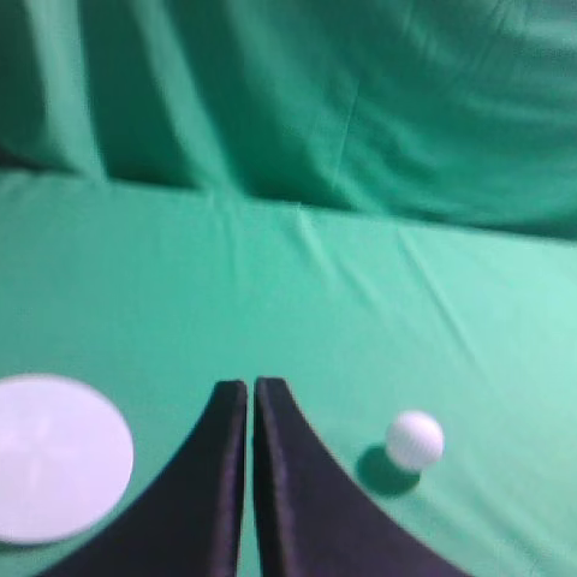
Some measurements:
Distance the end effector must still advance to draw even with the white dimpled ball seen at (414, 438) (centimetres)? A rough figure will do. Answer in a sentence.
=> To be level with the white dimpled ball seen at (414, 438), the gripper must still advance 24 cm.
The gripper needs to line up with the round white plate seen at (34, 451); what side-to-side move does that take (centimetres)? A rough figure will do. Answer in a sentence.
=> With respect to the gripper tips, the lateral displacement of the round white plate seen at (34, 451) is 13 cm left.
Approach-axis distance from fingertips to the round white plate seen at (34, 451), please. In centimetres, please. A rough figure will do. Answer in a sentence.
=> In the gripper's forward direction, the gap from the tips to the round white plate seen at (34, 451) measures 20 cm.
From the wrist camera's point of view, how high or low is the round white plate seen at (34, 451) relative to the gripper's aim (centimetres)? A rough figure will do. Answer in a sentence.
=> In the gripper's frame, the round white plate seen at (34, 451) sits relative to its pointing line, up or down, at 17 cm down.
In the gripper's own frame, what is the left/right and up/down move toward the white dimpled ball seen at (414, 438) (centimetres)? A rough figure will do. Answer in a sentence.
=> The gripper is lined up with the white dimpled ball seen at (414, 438) once it moves 11 cm right and 18 cm down.
